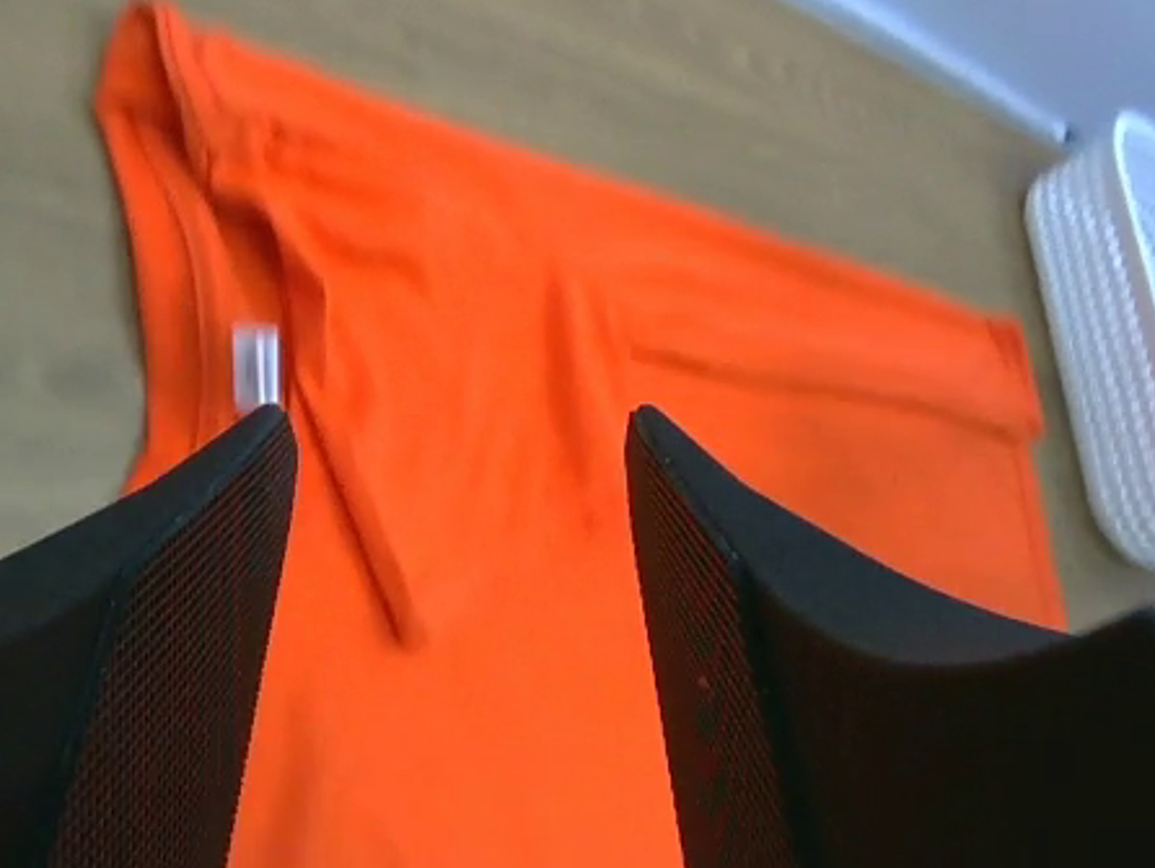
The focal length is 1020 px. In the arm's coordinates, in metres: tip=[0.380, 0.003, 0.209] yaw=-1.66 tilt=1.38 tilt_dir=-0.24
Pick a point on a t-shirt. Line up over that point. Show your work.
T-shirt: pixel (749, 444)
Spot straight below the gripper: (72, 587)
Error right in the picture ≈ 0.308 m
Error up in the picture ≈ 0.099 m
Picture right, in the arm's axes = (cos(yaw), sin(yaw)) = (cos(-1.66), sin(-1.66)) = (-0.089, -0.996)
Picture up, in the arm's axes = (-sin(yaw), cos(yaw)) = (0.996, -0.089)
Move = error right × picture right + error up × picture up = 0.308 × (-0.089, -0.996) + 0.099 × (0.996, -0.089) = (0.071, -0.316) m
Target = tip + move = (0.380, 0.003) + (0.071, -0.316) = (0.451, -0.313) m
Length of the move = √(0.071² + (-0.316)²) = 0.324 m
Lined up to begin with (within 0.02 m)? 0.324 ≥ 0.02, so no
